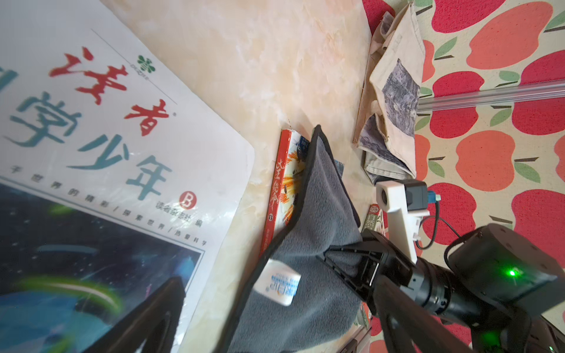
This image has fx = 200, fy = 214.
For the fingers to point right at the grey cloth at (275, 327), the wrist-cam view says move down.
For the fingertips to be even with the white label at (279, 278), the arm must advance 3 in.
Projected onto the approach axis, the distance from the fingertips to the grey cloth comes to 2 in.
